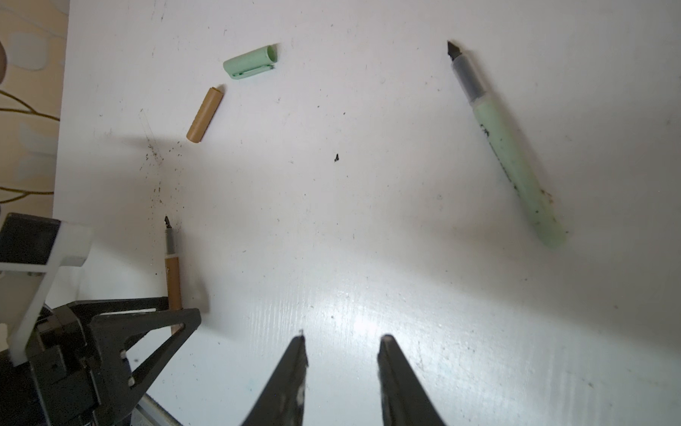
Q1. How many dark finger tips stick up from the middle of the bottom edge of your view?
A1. Two finger tips

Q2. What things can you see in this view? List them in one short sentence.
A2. I can see a green pen, a brown pen, a green cap, a brown cap, a white surface and dark gripper fingers.

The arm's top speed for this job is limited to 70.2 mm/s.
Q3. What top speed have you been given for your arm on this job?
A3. My arm's top speed is limited to 70.2 mm/s.

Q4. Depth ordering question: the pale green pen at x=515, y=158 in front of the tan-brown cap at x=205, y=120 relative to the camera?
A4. yep

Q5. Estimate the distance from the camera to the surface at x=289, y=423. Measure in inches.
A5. Estimated at 3.3 inches.

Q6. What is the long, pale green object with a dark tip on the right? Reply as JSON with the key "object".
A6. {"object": "pen"}

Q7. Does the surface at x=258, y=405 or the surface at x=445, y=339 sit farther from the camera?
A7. That's the surface at x=445, y=339.

